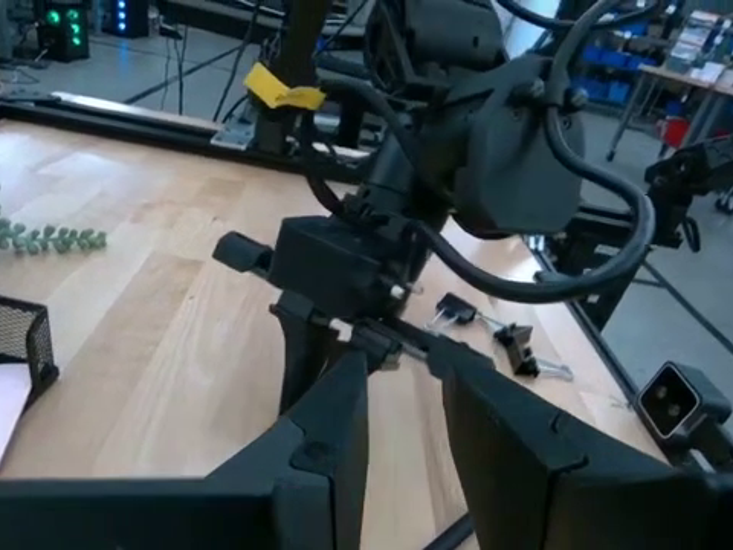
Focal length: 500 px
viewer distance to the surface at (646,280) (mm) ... 2851
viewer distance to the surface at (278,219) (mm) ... 570
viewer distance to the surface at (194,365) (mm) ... 338
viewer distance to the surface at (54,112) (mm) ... 680
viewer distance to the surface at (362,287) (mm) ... 237
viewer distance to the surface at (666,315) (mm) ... 2500
